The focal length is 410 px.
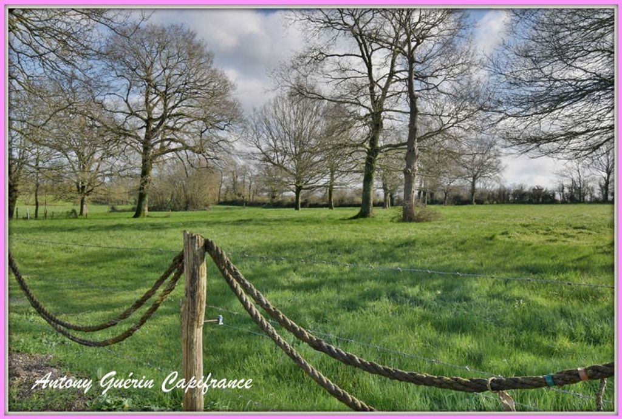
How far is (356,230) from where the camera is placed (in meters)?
15.0

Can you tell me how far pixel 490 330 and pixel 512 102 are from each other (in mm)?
7060

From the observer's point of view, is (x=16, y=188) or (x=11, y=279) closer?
(x=11, y=279)

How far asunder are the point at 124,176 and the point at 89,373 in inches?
814

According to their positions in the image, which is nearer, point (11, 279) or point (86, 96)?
point (11, 279)

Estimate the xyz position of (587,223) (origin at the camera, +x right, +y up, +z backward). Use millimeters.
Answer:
(8307, -419, -12422)

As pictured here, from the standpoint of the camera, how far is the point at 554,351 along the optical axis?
4246 mm

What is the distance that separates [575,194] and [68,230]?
18.9 m

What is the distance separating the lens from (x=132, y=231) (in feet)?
53.4

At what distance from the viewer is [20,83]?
865 centimetres

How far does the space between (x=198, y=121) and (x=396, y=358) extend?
21721mm

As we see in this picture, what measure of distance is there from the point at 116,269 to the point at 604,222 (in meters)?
13.3

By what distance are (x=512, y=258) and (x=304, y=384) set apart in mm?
7138

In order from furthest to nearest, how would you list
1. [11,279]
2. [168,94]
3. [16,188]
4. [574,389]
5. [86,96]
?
1. [168,94]
2. [16,188]
3. [86,96]
4. [11,279]
5. [574,389]

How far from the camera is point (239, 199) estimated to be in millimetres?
28031

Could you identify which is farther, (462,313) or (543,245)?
(543,245)

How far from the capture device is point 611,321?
4.81 meters

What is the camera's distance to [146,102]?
23.8 meters

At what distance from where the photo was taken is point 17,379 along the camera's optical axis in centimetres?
387

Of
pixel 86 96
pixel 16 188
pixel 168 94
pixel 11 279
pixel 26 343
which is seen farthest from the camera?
pixel 168 94

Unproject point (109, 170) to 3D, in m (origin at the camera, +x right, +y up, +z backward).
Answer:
(-10.51, 2.03, -21.59)

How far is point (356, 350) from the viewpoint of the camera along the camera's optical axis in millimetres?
4309

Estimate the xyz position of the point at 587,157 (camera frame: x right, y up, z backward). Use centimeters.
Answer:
(615, 115, -920)
